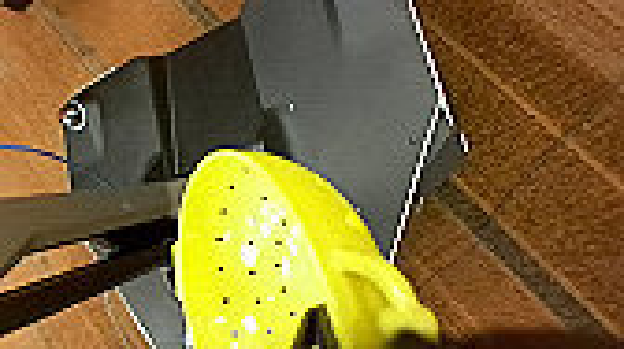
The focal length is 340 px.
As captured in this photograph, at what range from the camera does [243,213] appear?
0.665 ft

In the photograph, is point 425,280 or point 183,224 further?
point 425,280

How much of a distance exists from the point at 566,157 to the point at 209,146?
603mm

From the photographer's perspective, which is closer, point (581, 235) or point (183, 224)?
point (183, 224)

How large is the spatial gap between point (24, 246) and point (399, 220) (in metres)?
0.326

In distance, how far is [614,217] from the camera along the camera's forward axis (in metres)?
0.562

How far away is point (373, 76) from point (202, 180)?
0.924ft

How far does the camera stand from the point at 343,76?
42.1cm

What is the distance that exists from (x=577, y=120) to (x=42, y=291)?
752 mm

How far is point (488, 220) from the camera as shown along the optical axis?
2.034 ft

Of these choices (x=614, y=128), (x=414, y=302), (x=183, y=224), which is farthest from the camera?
(x=614, y=128)

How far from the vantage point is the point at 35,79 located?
40.99 inches

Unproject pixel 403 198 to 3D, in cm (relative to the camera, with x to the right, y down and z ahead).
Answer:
(10.1, 2.7, 37.0)

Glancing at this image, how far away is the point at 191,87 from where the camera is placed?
54.5 centimetres

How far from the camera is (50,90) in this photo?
101.9cm

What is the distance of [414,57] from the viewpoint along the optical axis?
38.4cm

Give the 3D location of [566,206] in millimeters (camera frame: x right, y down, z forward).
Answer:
(444, 55, 582)

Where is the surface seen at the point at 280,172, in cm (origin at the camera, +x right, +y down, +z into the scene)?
(-1.4, -0.1, 15.8)

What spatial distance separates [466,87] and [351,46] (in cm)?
31.9

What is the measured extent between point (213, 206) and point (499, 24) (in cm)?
64.6

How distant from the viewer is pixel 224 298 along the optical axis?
0.645 feet

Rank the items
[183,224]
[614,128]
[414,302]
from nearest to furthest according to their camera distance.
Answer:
1. [414,302]
2. [183,224]
3. [614,128]

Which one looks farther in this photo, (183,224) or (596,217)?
(596,217)
